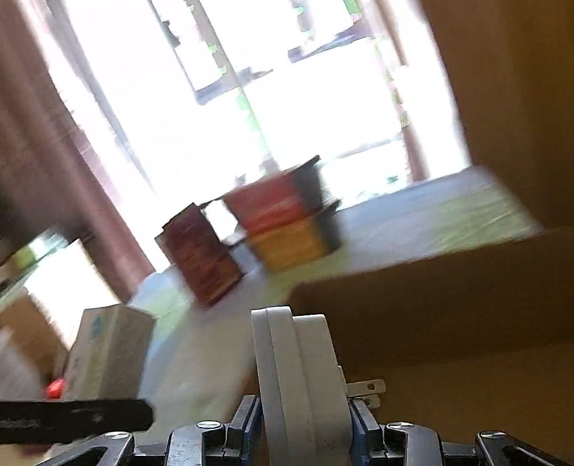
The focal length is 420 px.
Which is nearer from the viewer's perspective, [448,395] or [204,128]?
[448,395]

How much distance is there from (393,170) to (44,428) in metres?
1.799

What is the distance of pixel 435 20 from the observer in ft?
2.223

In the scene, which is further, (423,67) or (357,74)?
(357,74)

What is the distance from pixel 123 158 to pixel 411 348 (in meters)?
1.784

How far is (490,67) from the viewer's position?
2.298 feet

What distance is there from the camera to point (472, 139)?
2.523ft

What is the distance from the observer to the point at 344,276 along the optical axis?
1.313 ft

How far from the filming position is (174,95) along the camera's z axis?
2.058m

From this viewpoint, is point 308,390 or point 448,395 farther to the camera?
point 448,395

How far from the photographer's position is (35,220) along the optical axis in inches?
75.19

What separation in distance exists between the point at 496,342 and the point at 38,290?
1344 mm

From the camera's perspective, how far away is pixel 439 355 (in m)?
0.405

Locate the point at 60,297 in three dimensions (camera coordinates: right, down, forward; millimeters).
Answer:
(-794, 194, 1321)

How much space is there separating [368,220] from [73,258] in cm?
121.3

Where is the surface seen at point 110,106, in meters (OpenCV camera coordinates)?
(-0.834, -0.629, 1.843)

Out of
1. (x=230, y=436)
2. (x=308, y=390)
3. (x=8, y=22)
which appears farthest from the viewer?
(x=8, y=22)

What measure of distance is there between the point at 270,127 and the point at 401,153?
602 mm

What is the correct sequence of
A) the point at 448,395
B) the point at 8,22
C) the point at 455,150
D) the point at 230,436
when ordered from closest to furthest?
the point at 230,436 < the point at 448,395 < the point at 455,150 < the point at 8,22

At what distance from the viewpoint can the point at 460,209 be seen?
2.197 feet

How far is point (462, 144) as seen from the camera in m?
0.779

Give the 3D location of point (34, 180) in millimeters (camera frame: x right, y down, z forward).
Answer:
(-1229, -308, 1803)

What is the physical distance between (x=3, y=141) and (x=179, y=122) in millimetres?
905
